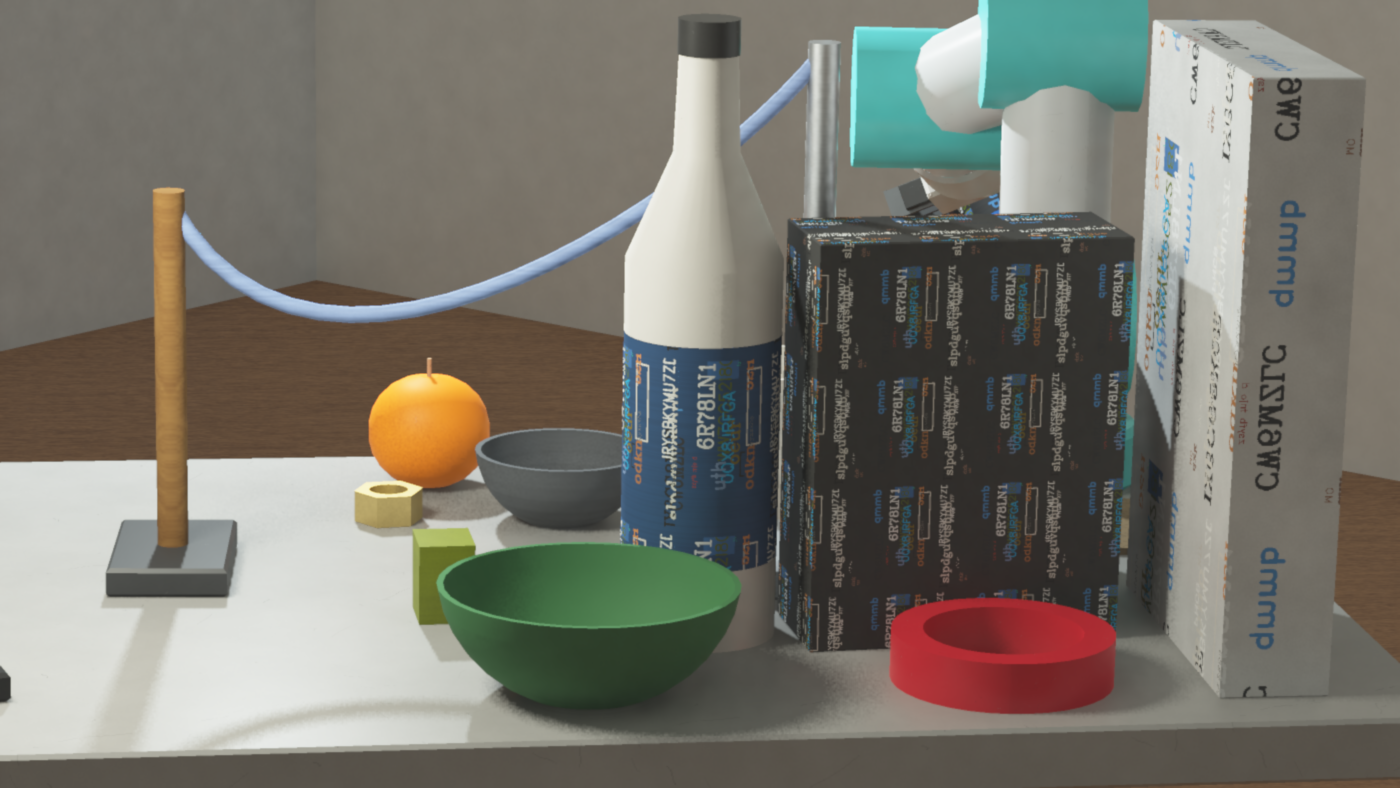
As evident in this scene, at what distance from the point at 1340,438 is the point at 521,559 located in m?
0.389

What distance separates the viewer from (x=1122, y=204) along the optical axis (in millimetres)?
5501

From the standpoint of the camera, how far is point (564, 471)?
79.00 inches

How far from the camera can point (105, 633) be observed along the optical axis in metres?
1.841

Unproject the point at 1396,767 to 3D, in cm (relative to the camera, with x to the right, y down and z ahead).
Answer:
(32.1, 17.2, 175.9)

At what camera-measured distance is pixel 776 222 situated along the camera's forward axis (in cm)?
587.7

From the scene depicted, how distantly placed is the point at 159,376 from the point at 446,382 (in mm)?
228

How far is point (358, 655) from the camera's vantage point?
181.5cm

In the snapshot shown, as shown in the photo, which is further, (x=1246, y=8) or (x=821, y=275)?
(x=1246, y=8)

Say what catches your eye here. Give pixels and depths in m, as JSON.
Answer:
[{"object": "nut", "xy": [388, 504], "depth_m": 2.032}]

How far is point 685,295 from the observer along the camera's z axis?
179.0 cm

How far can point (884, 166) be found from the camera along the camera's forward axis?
7.262 ft

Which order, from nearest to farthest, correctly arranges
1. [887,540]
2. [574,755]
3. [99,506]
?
[574,755] < [887,540] < [99,506]

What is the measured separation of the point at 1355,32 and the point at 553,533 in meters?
3.394

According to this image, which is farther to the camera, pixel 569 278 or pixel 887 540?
pixel 569 278

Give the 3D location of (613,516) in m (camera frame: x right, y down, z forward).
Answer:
(-0.047, 0.066, 2.067)

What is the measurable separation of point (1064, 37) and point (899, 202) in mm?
329

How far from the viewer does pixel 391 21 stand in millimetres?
6275
